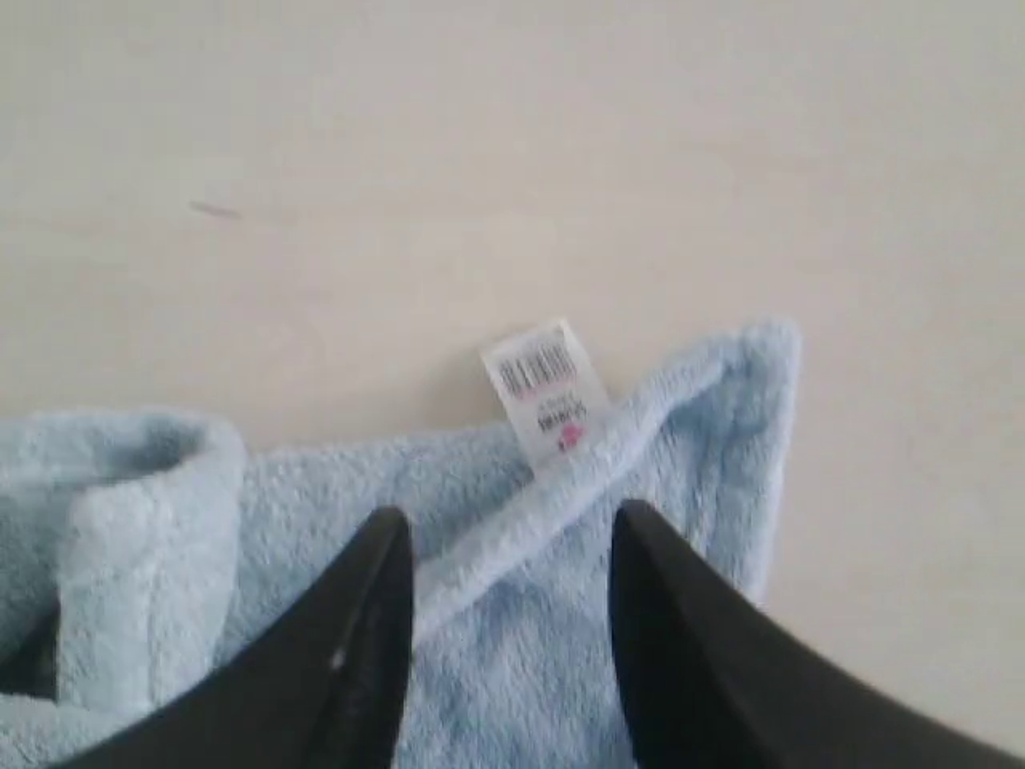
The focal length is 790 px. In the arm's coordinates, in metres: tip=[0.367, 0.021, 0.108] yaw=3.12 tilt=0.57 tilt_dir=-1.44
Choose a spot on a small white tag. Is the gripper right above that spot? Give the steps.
Small white tag: pixel (545, 390)
Spot straight below the gripper: (534, 540)
Error right in the picture: about 0.003 m
Error up in the picture: about 0.043 m
Picture right, in the arm's axes = (cos(yaw), sin(yaw)) = (cos(3.12), sin(3.12)) = (-1.000, 0.022)
Picture up, in the arm's axes = (-sin(yaw), cos(yaw)) = (-0.022, -1.000)
Move = error right * picture right + error up * picture up = 0.003 * (-1.000, 0.022) + 0.043 * (-0.022, -1.000) = (-0.004, -0.043) m
Target = tip + move = (0.367, 0.021) + (-0.004, -0.043) = (0.363, -0.022) m
Length of the move = sqrt((-0.004)^2 + (-0.043)^2) = 0.043 m
Lined up (within 0.02 m)? 0.043 >= 0.02, so no
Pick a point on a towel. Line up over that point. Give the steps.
Towel: pixel (513, 643)
Spot straight below the gripper: (534, 540)
Error right in the picture: about -0.005 m
Error up in the picture: about -0.027 m
Picture right, in the arm's axes = (cos(yaw), sin(yaw)) = (cos(3.12), sin(3.12)) = (-1.000, 0.022)
Picture up, in the arm's axes = (-sin(yaw), cos(yaw)) = (-0.022, -1.000)
Move = error right * picture right + error up * picture up = -0.005 * (-1.000, 0.022) + (-0.027) * (-0.022, -1.000) = (0.006, 0.027) m
Target = tip + move = (0.367, 0.021) + (0.006, 0.027) = (0.373, 0.048) m
Length of the move = sqrt(0.006^2 + 0.027^2) = 0.028 m
Lined up to begin with (within 0.02 m)? 0.028 >= 0.02, so no
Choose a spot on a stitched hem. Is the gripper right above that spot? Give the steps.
Stitched hem: pixel (641, 420)
Spot straight below the gripper: (534, 540)
Error right in the picture: about 0.030 m
Error up in the picture: about 0.034 m
Picture right, in the arm's axes = (cos(yaw), sin(yaw)) = (cos(3.12), sin(3.12)) = (-1.000, 0.022)
Picture up, in the arm's axes = (-sin(yaw), cos(yaw)) = (-0.022, -1.000)
Move = error right * picture right + error up * picture up = 0.030 * (-1.000, 0.022) + 0.034 * (-0.022, -1.000) = (-0.031, -0.033) m
Target = tip + move = (0.367, 0.021) + (-0.031, -0.033) = (0.336, -0.012) m
Length of the move = sqrt((-0.031)^2 + (-0.033)^2) = 0.045 m
Lined up (within 0.02 m)? 0.045 >= 0.02, so no
